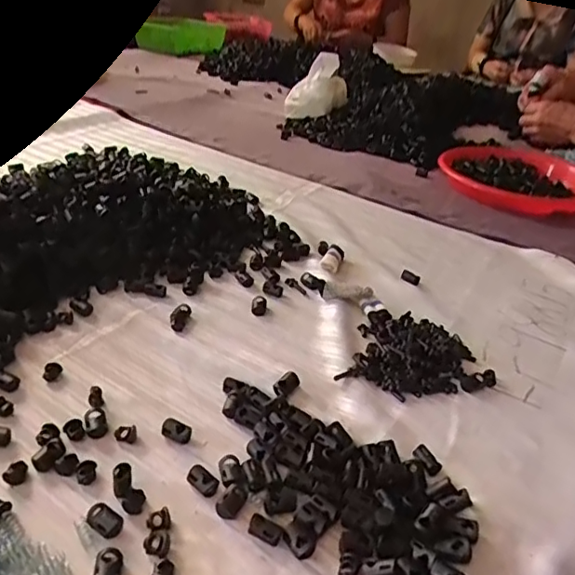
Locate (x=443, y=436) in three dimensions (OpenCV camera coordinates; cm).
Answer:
(11.2, 10.7, 38.9)

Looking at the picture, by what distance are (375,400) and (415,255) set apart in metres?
0.235

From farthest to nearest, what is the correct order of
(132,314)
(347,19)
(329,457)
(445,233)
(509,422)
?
1. (347,19)
2. (445,233)
3. (132,314)
4. (509,422)
5. (329,457)

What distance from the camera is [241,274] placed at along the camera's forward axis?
544 mm

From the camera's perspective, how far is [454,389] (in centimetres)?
43.0

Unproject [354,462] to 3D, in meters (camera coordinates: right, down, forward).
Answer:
(0.045, 0.117, 0.361)

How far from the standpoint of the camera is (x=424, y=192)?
730 millimetres

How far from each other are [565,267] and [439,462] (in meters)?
0.309

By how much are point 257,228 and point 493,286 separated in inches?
10.20

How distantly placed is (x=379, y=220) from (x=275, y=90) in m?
0.589

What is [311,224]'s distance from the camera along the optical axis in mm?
655

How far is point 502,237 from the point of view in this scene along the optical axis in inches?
24.22

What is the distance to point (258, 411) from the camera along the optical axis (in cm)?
39.3

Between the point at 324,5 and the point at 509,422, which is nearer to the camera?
the point at 509,422

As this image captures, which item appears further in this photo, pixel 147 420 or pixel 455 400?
pixel 455 400

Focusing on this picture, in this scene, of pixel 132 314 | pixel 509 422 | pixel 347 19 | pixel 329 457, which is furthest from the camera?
pixel 347 19

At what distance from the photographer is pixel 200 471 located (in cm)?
34.3

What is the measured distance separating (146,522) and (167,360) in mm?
145

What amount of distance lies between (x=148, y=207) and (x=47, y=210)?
9.8 cm

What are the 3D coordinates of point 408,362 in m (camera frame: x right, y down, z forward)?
(0.098, 0.061, 0.439)

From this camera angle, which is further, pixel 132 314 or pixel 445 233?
pixel 445 233

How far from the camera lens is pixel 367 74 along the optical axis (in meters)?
1.137

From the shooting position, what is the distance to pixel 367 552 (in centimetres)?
31.6
